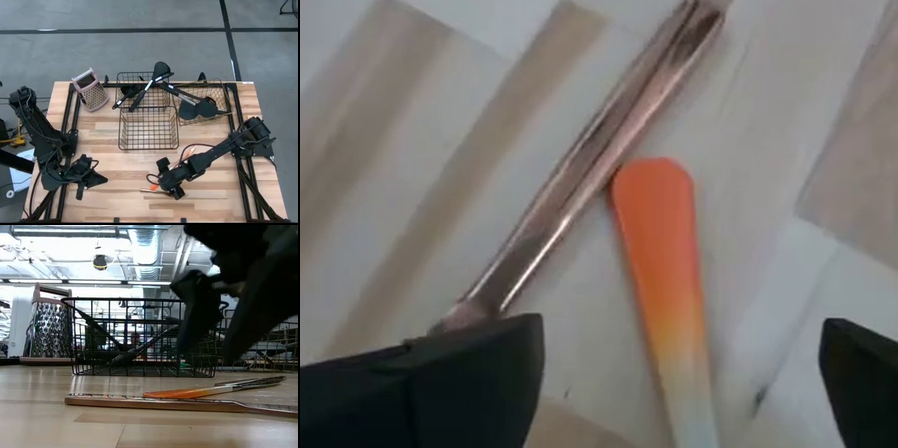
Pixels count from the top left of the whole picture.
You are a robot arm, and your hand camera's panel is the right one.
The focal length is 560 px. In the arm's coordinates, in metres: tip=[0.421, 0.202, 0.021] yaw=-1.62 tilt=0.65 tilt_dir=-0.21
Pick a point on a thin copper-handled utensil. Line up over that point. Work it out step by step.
Thin copper-handled utensil: pixel (589, 152)
Going straight down, the gripper lands at: (660, 355)
Gap right in the picture ≈ -0.019 m
Gap up in the picture ≈ 0.053 m
Picture right, in the arm's axes = (cos(yaw), sin(yaw)) = (cos(-1.62), sin(-1.62)) = (-0.049, -0.999)
Picture up, in the arm's axes = (-sin(yaw), cos(yaw)) = (0.999, -0.049)
Move = gap right × picture right + gap up × picture up = -0.019 × (-0.049, -0.999) + 0.053 × (0.999, -0.049) = (0.054, 0.016) m
Goal = tip + move = (0.421, 0.202) + (0.054, 0.016) = (0.475, 0.218) m
Length of the move = √(0.054² + 0.016²) = 0.056 m
Lined up already (within 0.02 m)? 0.056 ≥ 0.02, so no
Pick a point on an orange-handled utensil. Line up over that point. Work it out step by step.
Orange-handled utensil: pixel (659, 284)
Going straight down, the gripper lands at: (660, 355)
Gap right in the picture ≈ 0.000 m
Gap up in the picture ≈ 0.017 m
Picture right, in the arm's axes = (cos(yaw), sin(yaw)) = (cos(-1.62), sin(-1.62)) = (-0.049, -0.999)
Picture up, in the arm's axes = (-sin(yaw), cos(yaw)) = (0.999, -0.049)
Move = gap right × picture right + gap up × picture up = 0.000 × (-0.049, -0.999) + 0.017 × (0.999, -0.049) = (0.017, -0.001) m
Goal = tip + move = (0.421, 0.202) + (0.017, -0.001) = (0.438, 0.201) m
Length of the move = √(0.017² + (-0.001)²) = 0.017 m
Lined up already (within 0.02 m)? 0.017 < 0.02, so yes
